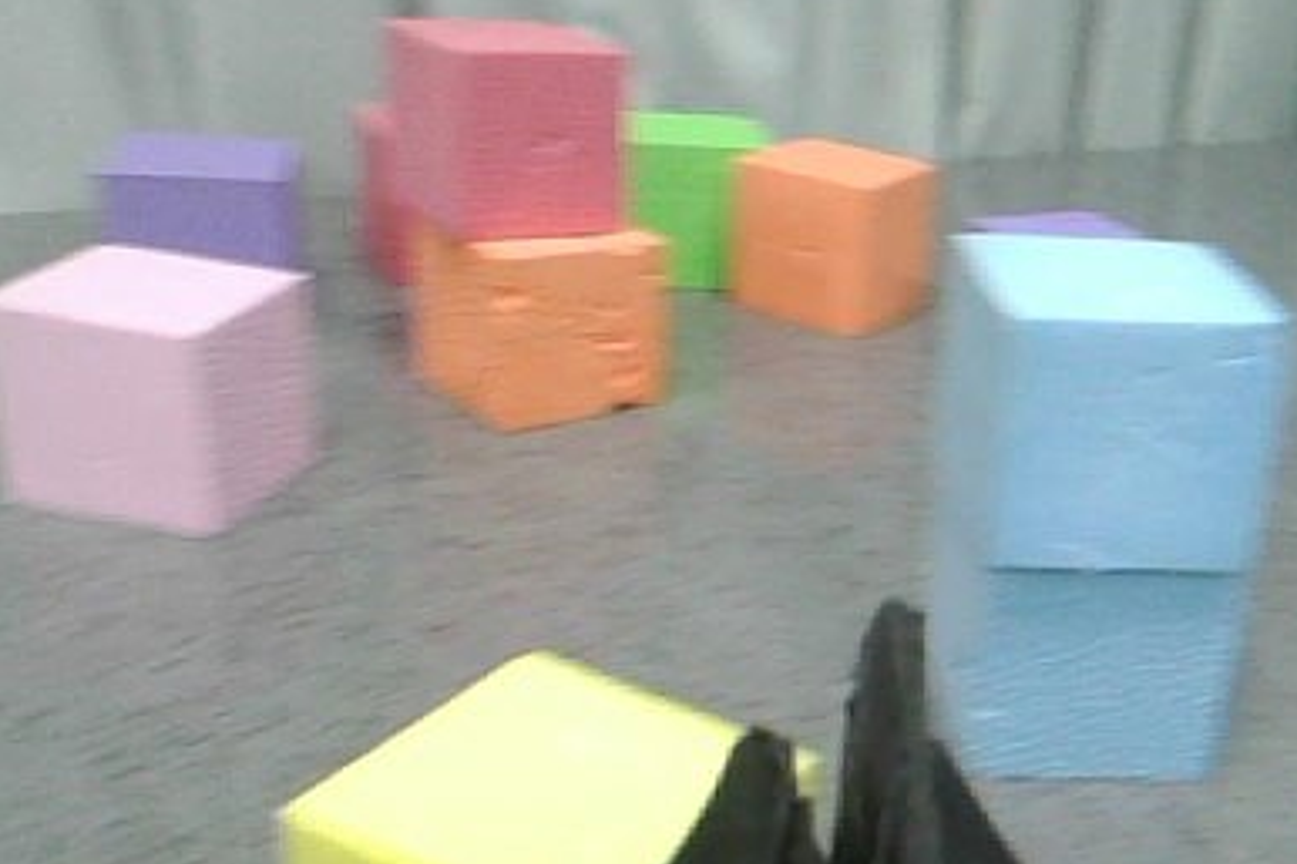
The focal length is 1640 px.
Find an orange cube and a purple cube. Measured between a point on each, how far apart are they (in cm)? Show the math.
Orange cube: pixel (834, 220), depth ~ 64.9 cm
Purple cube: pixel (176, 193), depth ~ 56.7 cm
Offset across the image ~ 22.4 cm
Depth offset = 64.9 - 56.7 = 8.2 cm
Distance = sqrt(offset across the image**2 + depth offset**2) = sqrt(22.4**2 + 8.2**2) = 23.9 cm
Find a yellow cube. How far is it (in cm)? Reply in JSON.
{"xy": [468, 858], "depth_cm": 24.4}
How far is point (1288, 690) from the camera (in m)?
0.438
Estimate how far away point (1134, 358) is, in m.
0.340
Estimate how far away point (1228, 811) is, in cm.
38.5
